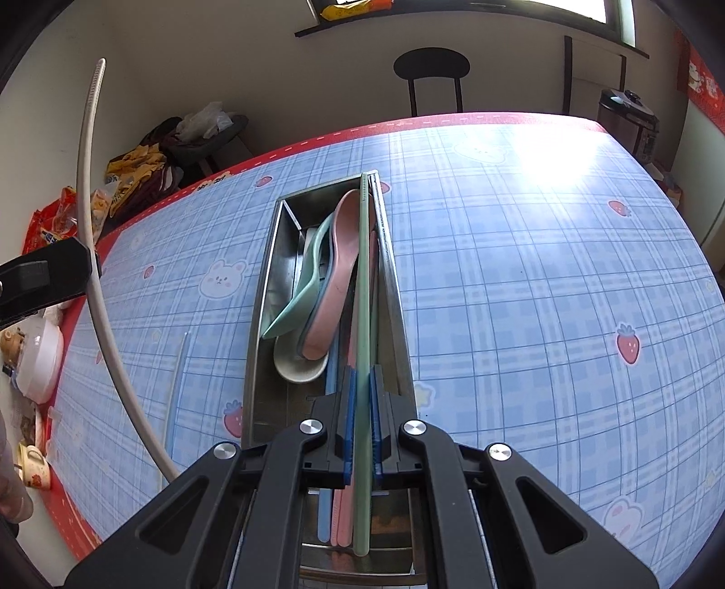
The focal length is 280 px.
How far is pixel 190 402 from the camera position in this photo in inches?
7.94

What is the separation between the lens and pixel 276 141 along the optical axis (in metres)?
1.046

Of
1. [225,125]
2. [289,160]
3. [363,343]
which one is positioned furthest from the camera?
[225,125]

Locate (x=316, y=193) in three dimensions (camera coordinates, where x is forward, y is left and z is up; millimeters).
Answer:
(238, 40, 97)

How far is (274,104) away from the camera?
89.3cm

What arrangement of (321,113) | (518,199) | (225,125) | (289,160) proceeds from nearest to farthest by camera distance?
1. (518,199)
2. (289,160)
3. (225,125)
4. (321,113)

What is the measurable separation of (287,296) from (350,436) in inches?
5.76

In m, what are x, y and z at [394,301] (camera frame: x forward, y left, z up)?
(0.153, -0.019, 0.000)

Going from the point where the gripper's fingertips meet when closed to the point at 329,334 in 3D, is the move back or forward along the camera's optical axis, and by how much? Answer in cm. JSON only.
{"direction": "forward", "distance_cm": 5.0}

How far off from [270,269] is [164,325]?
0.179m

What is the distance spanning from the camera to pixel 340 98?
88.6cm

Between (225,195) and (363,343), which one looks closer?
(363,343)

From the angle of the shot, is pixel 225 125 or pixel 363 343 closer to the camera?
pixel 363 343

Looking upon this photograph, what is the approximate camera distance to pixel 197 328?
9.62 inches

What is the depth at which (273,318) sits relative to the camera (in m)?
0.185

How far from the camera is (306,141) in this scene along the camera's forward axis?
39.7 cm

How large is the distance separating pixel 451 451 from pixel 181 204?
559 mm

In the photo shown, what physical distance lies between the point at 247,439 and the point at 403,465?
10.3cm

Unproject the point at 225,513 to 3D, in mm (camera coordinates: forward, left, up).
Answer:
(48, 34, -53)

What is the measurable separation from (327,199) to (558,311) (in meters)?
0.213

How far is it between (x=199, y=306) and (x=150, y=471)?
0.183 meters

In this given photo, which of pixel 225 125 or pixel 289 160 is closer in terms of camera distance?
pixel 289 160

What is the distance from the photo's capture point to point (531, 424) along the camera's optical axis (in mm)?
132

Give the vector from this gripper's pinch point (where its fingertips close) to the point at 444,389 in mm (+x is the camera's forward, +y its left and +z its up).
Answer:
(31, -50, -18)

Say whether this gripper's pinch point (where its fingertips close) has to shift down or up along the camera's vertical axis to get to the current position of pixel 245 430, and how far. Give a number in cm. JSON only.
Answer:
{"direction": "down", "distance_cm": 3.6}

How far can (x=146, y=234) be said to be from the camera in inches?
16.48

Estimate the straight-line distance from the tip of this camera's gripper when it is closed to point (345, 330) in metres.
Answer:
0.061
